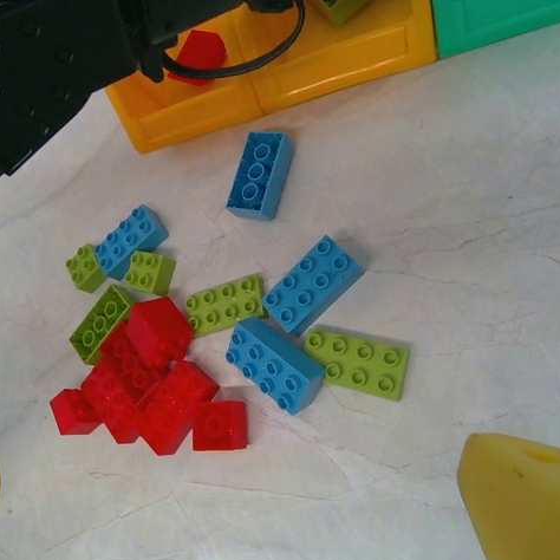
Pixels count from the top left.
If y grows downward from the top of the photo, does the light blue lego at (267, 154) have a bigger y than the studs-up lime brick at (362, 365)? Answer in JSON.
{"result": "no"}
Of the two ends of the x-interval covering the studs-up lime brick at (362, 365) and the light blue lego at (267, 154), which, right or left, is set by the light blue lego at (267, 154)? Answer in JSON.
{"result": "left"}
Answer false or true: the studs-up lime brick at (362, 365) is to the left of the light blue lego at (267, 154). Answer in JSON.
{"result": "false"}
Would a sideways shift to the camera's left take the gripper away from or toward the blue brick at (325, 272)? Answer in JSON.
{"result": "away from"}
